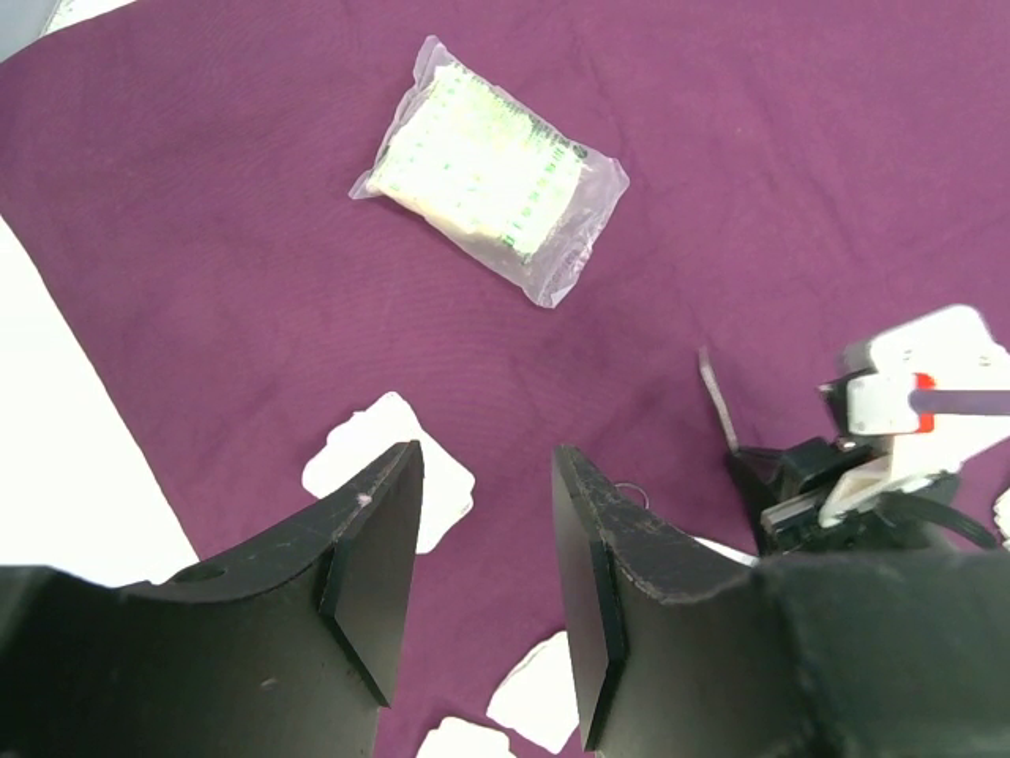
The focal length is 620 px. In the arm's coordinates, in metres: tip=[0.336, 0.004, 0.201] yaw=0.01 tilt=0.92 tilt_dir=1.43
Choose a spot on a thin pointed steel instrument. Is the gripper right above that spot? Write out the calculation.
Thin pointed steel instrument: at (718, 403)
Going straight down, the gripper lands at: (433, 423)
Offset right in the image ≈ 0.167 m
Offset up in the image ≈ 0.009 m
Image right, in the arm's axes = (cos(yaw), sin(yaw)) = (cos(0.01), sin(0.01)) = (1.000, 0.010)
Image up, in the arm's axes = (-sin(yaw), cos(yaw)) = (-0.010, 1.000)
Move = offset right × image right + offset up × image up = 0.167 × (1.000, 0.010) + 0.009 × (-0.010, 1.000) = (0.167, 0.011) m
Target = tip + move = (0.336, 0.004) + (0.167, 0.011) = (0.503, 0.015) m
Distance to move = √(0.167² + 0.011²) = 0.167 m
Lined up (within 0.02 m)? 0.167 ≥ 0.02, so no
